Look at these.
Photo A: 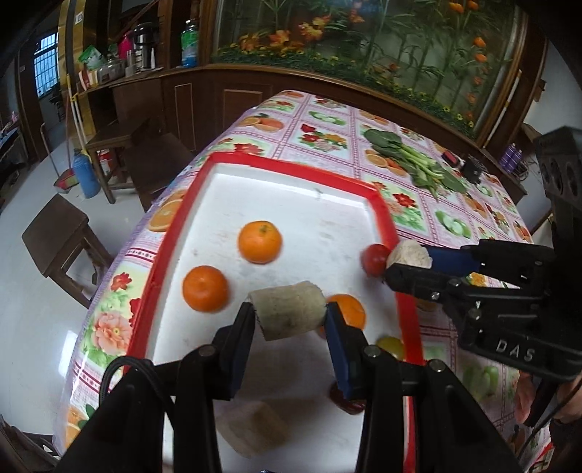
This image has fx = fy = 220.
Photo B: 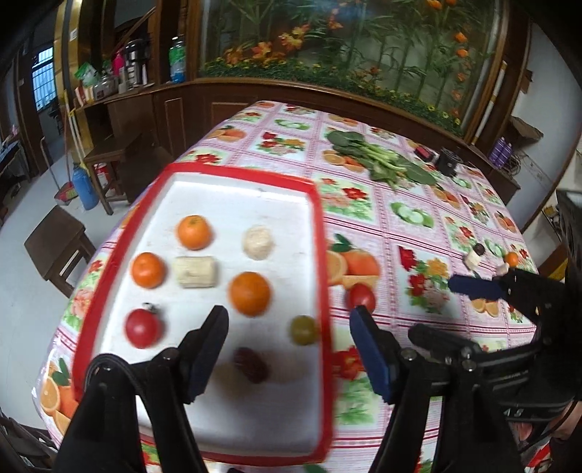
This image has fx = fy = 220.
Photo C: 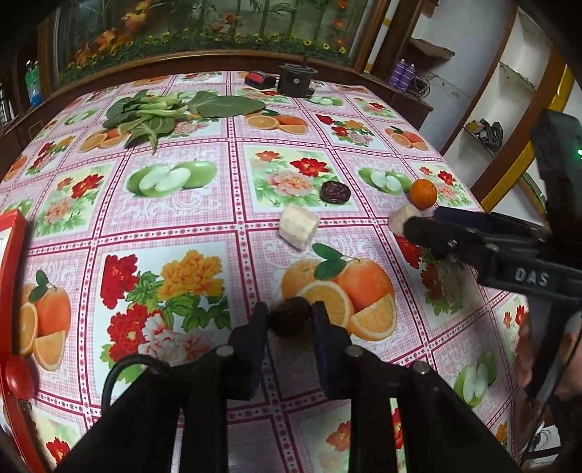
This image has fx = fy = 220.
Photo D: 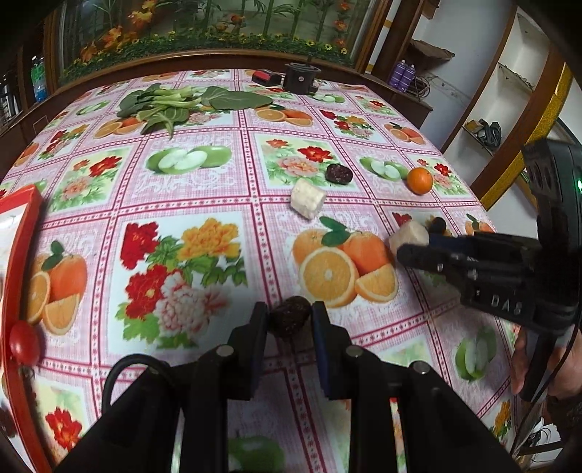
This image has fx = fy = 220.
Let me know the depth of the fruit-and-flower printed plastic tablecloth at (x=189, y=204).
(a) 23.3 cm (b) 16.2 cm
(b)
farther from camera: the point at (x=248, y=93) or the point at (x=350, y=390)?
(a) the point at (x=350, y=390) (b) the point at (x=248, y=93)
(b)
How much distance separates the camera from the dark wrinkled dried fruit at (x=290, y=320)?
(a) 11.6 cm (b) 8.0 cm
(a)
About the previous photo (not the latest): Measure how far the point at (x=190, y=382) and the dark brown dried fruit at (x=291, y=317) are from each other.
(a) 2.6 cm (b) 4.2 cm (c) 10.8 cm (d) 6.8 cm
(d)
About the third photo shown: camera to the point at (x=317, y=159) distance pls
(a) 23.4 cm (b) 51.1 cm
(a)
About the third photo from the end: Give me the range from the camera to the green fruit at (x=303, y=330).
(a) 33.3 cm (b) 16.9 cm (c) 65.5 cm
(b)
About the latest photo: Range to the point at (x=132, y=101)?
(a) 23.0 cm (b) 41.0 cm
(a)
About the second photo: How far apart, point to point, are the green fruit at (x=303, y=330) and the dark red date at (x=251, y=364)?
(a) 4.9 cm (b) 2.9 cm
(a)
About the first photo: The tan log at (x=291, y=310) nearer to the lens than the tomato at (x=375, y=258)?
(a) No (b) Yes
(b)
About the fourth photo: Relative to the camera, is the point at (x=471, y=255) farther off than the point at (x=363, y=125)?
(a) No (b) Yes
(a)
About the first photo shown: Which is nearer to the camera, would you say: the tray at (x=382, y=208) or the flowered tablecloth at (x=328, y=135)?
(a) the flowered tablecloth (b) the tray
(b)
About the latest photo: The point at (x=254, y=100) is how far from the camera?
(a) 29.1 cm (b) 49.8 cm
(a)
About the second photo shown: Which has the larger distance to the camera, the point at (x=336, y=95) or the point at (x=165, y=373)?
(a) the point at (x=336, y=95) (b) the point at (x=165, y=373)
(a)
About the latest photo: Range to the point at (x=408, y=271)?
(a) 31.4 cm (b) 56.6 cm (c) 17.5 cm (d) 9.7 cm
(c)
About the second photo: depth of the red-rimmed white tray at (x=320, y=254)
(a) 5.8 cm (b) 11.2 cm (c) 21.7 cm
(c)
